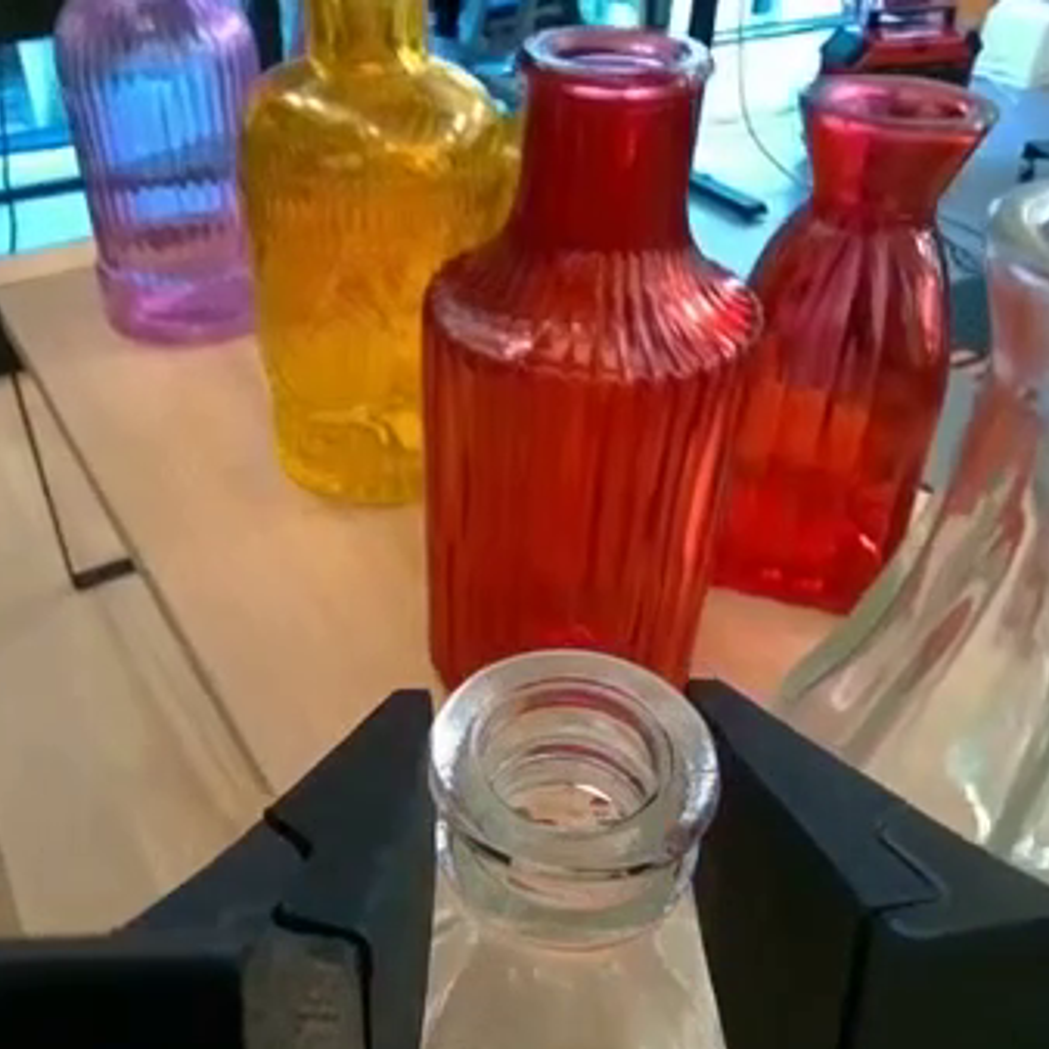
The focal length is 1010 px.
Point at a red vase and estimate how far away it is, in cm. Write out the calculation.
Pixel: (588, 327)
Edges: (423, 358), (746, 353)
Size in the image = √((746 − 423)² + (358 − 353)²) = 323 px
Actual size ≈ 5.4 cm
Depth = focal length × actual size / size in the image = 1010 × 5.4 / 323 = 16.9 cm
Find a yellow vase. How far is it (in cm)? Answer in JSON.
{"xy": [373, 135], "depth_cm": 22.0}
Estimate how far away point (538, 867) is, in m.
0.09
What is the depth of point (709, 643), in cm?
23.6
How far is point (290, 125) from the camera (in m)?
0.22
